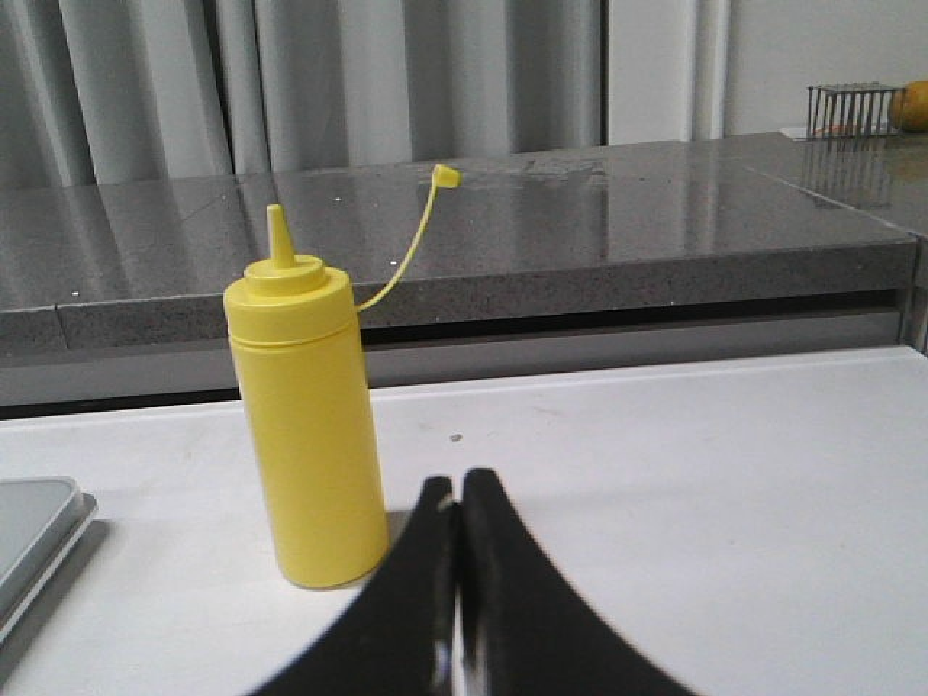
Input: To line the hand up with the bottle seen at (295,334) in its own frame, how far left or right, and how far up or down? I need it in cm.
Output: 8.0 cm to the left / 4.5 cm down.
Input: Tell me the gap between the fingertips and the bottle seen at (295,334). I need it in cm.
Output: 22.6 cm.
